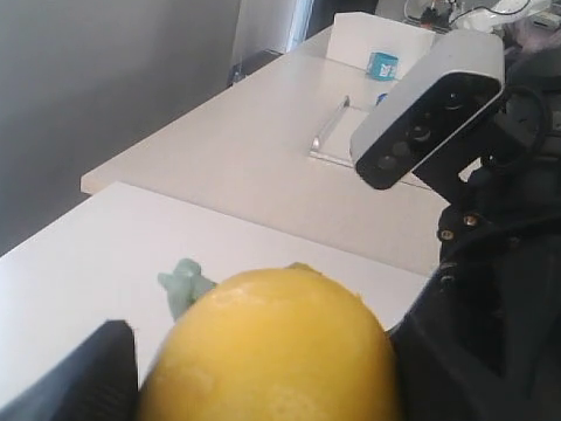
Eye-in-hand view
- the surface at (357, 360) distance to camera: 10.7 cm
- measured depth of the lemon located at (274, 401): 9.8 cm
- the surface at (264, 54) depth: 242.9 cm
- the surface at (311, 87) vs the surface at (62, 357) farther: the surface at (311, 87)
